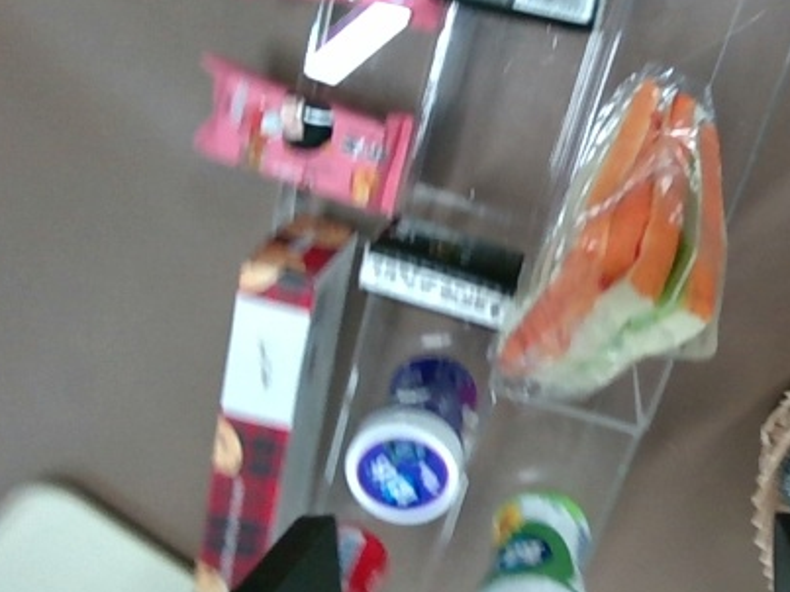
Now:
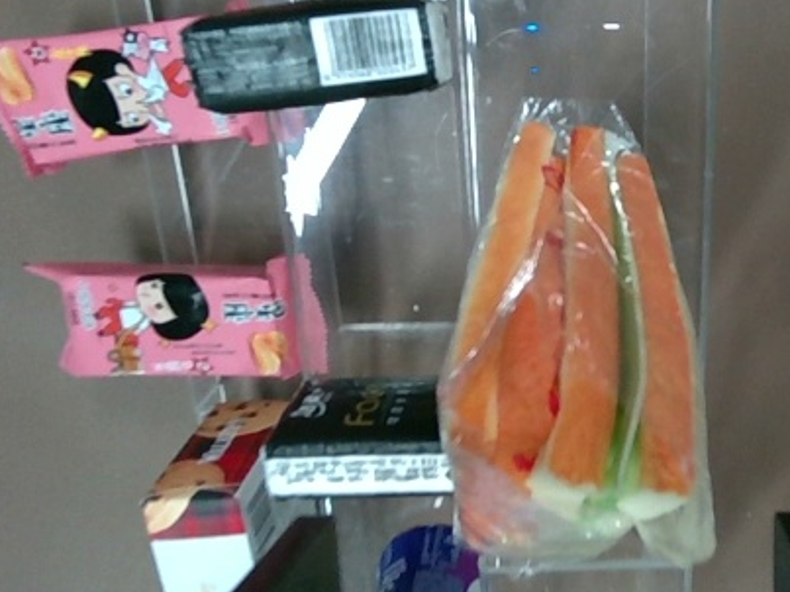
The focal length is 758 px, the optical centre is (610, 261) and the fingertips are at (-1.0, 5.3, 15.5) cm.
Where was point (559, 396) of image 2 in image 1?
[641, 248]
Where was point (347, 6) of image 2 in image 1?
out of view
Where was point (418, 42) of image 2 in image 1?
out of view
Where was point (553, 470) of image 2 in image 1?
[632, 282]
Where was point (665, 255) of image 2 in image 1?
[718, 196]
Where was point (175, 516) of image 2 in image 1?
[263, 280]
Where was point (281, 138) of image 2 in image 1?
[444, 29]
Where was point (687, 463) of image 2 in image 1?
[709, 306]
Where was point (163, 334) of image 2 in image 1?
[289, 144]
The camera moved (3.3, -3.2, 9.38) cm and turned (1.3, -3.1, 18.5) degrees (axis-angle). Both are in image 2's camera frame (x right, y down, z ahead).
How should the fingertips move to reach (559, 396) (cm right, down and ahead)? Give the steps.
In image 1: (641, 248)
Lens distortion: small
Corrected for the turn = (641, 248) rotated by (-1.3, 3.1, -18.5) degrees = (678, 249)
Shift in y = 249 - 396 = -147 px
Pixels from centre = 249 - 261 = -12 px
Depth = (focal length * move down - pixels from centre * move ahead) / shift = (758 * (-3.2) - (-12) * 9.38) / (-147) = (-2425.6 - (-112.56)) / (-147) = -2313.04 / (-147) = 15.7 cm
Right of the camera = (x - centre x) * depth / focal length = (559 - 610) * 15.7 / 758 = -1.1 cm
Down from the camera = (y - centre y) * depth / focal length = (396 - 261) * 15.7 / 758 = 2.8 cm
Offset = (right, down, depth) - fingertips = (-1.1, 2.8, 15.7) - (-1.0, 5.3, 15.5) = (-0.1, -2.5, 0.2) cm
Is that point where the fingertips would close? no
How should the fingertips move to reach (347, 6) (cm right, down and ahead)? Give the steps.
In image 1: out of view, so can't triangulate
Depth by eye ~ 22.3 cm
Right of the camera = (x - centre x) * depth / focal length = (347 - 610) * 22.3 / 758 = -7.7 cm
Down from the camera = (y - centre y) * depth / focal length = (6 - 261) * 22.3 / 758 = -7.5 cm
Offset = (right, down, depth) - fingertips = (-7.7, -7.5, 22.3) - (-1.0, 5.3, 15.5) = (-6.7, -12.8, 6.8) cm
Is that point where the fingertips would close? no
